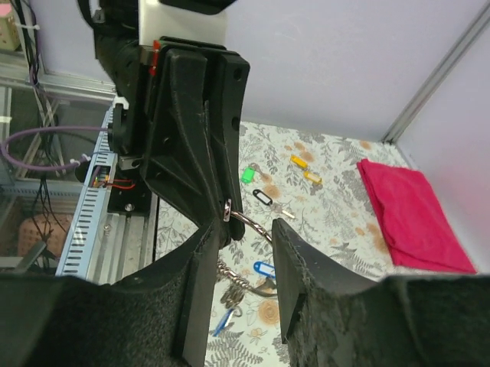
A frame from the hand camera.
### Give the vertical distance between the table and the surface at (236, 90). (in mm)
354 mm

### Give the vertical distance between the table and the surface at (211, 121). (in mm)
334 mm

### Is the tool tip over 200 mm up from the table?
Yes

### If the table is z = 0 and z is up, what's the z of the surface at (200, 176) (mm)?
315 mm

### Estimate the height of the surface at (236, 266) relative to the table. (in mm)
0 mm

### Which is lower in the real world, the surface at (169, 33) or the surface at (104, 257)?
The surface at (104, 257)

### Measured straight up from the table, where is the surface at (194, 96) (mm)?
354 mm

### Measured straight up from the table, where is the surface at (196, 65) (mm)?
369 mm

